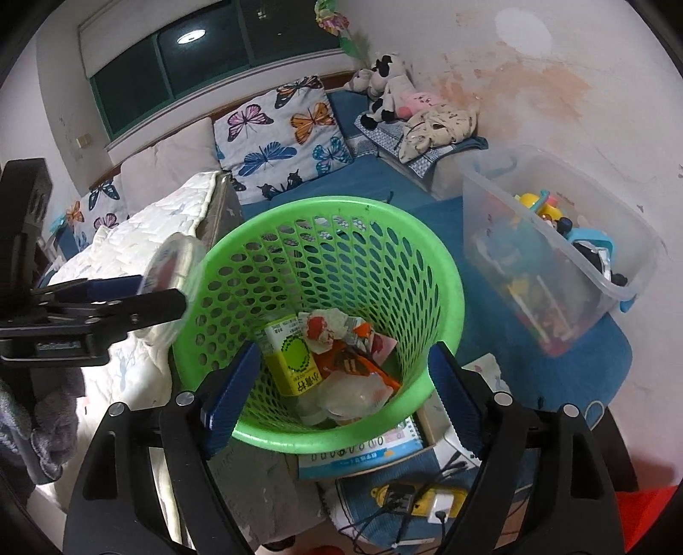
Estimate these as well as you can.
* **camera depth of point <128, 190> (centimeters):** 95.8
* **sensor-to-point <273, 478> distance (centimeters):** 23.5
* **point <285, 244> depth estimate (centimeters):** 33.3
